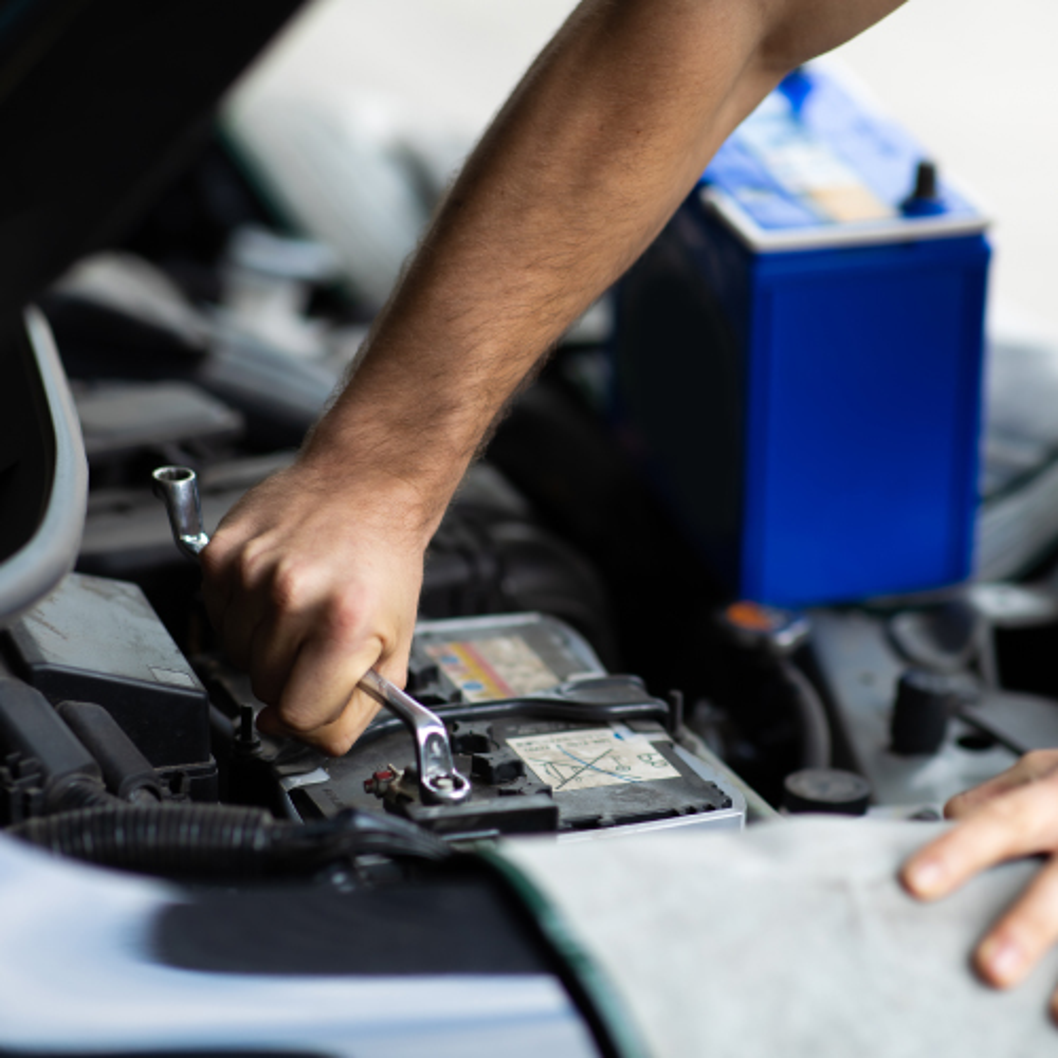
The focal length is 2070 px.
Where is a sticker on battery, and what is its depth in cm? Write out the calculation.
Location: (591, 758)
Endpoints: (511, 748), (678, 773)
Span in pixels = √((678 − 511)² + (773 − 748)²) = 169 px
Real span ≈ 7.3 cm
Distance = focal length × real span ÷ span in pixels = 2070 × 7.3 ÷ 169 = 89.4 cm
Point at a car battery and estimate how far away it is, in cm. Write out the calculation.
Location: (813, 354)
Endpoints: (805, 70), (817, 599)
Span in pixels = √((817 − 805)² + (599 − 70)²) = 529 px
Real span ≈ 31.7 cm
Distance = focal length × real span ÷ span in pixels = 2070 × 31.7 ÷ 529 = 124.0 cm
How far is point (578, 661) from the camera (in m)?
1.01
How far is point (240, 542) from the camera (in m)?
0.88
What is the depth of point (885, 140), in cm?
134.3
